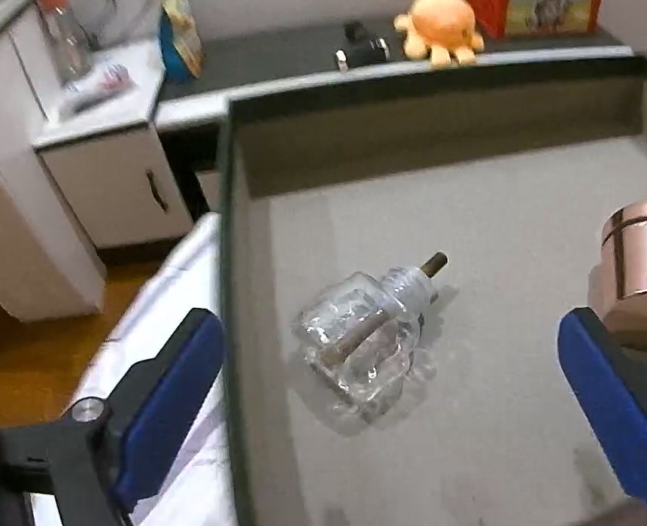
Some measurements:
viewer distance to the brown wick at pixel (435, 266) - 199 mm
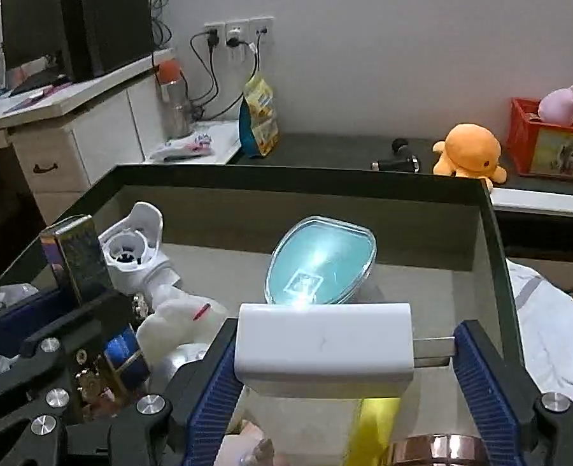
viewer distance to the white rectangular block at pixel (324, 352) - 98 mm
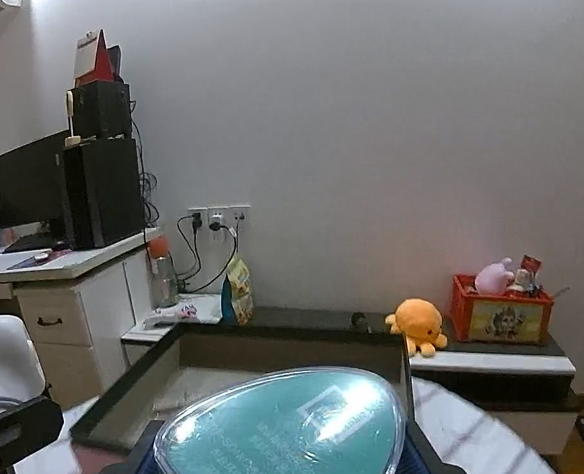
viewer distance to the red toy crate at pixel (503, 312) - 1084 mm
